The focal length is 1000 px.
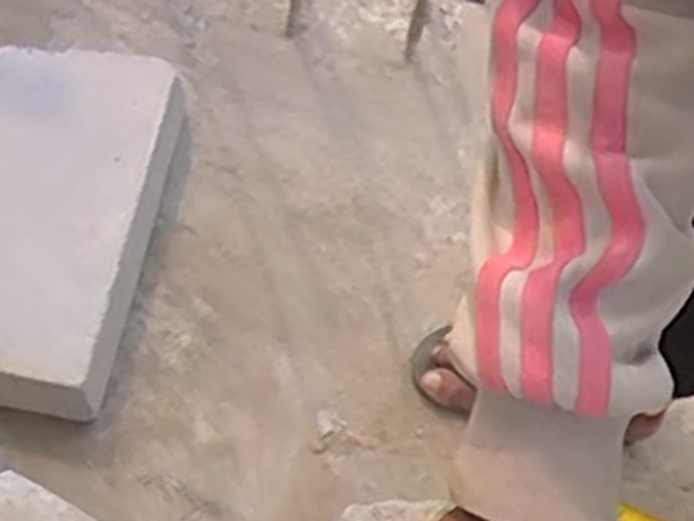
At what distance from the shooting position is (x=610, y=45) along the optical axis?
364 mm

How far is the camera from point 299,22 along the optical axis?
1.218 m

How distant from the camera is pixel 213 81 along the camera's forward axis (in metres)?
1.154

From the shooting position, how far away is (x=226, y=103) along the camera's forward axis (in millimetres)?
1150

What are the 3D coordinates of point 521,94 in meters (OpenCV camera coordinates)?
(0.064, -0.060, 0.380)

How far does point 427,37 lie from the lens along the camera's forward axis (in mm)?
1228

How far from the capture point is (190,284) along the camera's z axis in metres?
1.043

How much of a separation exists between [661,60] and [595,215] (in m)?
0.057

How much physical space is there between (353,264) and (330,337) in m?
0.091

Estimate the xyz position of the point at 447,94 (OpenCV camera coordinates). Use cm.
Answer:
(11.5, -19.2, 120.1)

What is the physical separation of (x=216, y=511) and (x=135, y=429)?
0.116 meters

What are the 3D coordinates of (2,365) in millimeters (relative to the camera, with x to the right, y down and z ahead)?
(-309, 94, 870)

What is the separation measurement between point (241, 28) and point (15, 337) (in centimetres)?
50.2

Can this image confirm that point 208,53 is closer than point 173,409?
No

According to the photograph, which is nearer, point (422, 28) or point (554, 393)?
point (554, 393)

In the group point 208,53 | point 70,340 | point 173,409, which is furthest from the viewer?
point 208,53

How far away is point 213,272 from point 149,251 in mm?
71

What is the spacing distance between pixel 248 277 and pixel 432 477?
0.283 metres

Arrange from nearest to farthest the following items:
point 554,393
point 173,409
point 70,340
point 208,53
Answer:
point 554,393 < point 70,340 < point 173,409 < point 208,53

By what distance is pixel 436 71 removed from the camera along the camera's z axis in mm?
1212

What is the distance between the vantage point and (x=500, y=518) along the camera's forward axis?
1.265ft

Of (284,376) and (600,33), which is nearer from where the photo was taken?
(600,33)

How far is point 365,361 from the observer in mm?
1036
